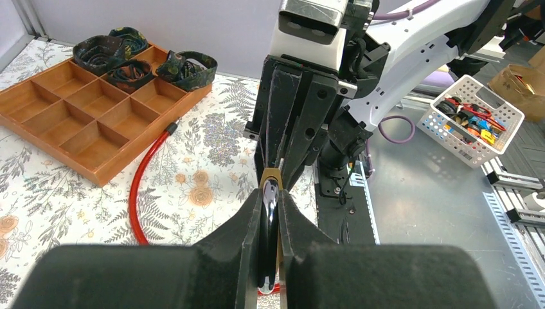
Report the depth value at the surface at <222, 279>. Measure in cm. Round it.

4

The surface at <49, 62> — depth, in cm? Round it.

65

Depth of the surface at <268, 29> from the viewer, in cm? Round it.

73

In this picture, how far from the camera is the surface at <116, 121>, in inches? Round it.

22

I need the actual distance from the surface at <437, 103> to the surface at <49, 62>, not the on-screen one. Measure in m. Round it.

1.04

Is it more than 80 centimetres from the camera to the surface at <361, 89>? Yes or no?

no

